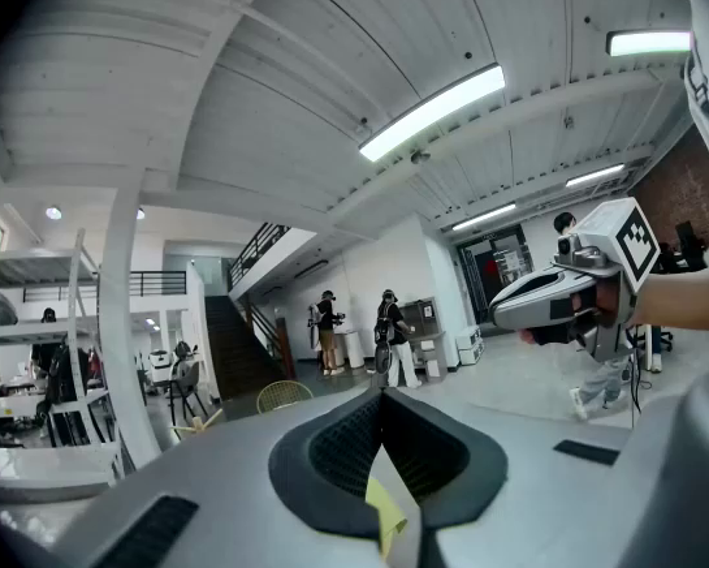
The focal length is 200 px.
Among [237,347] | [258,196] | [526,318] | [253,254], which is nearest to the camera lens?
[526,318]

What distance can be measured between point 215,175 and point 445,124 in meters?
2.30

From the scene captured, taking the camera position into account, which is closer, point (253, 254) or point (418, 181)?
point (418, 181)

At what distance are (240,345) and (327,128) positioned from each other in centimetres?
443.5

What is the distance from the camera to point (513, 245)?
399.6 cm

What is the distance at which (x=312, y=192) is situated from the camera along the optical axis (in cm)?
230.2

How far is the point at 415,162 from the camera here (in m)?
1.51

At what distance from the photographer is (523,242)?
378.2cm

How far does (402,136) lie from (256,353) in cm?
460.3

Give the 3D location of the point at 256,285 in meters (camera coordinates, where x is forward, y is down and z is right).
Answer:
(4.791, 0.041, -2.468)

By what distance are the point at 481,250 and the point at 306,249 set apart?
4.88 m

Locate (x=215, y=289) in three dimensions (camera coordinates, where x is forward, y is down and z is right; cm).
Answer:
(669.5, 19.1, -521.1)

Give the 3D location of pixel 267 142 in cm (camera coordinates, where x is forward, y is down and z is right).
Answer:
(147.2, -122.9, -79.2)

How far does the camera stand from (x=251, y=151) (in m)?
1.52

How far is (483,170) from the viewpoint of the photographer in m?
2.17

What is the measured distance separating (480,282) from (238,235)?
324.42 inches

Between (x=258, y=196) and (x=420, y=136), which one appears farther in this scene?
(x=258, y=196)

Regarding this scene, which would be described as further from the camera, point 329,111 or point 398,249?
point 398,249

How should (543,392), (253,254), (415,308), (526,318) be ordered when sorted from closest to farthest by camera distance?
1. (526,318)
2. (543,392)
3. (415,308)
4. (253,254)

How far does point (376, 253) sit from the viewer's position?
370.6 cm

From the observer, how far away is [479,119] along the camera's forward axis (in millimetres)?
1345

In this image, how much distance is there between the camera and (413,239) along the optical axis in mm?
3206

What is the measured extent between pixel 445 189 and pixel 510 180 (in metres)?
1.20
